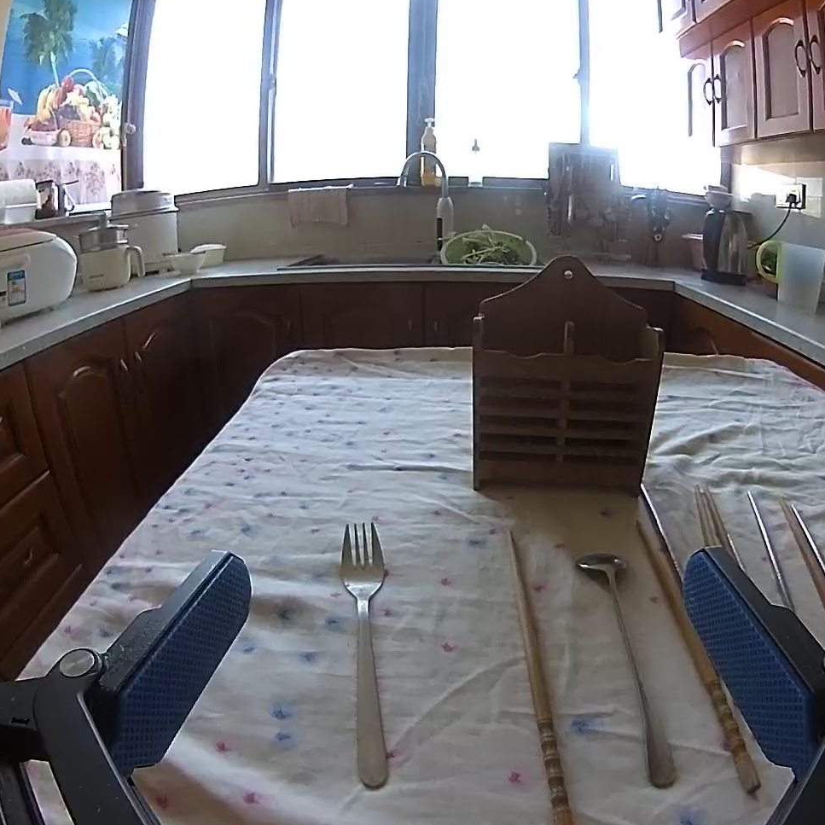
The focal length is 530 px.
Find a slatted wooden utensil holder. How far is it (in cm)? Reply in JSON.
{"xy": [566, 358], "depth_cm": 38.3}
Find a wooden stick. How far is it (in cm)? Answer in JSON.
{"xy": [538, 682], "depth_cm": 24.0}
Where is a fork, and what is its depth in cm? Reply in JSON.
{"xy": [363, 558], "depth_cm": 33.2}
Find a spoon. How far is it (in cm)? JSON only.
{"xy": [595, 566], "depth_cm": 32.4}
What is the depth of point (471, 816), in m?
0.17
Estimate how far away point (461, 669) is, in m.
0.25
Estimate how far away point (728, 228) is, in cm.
138.1
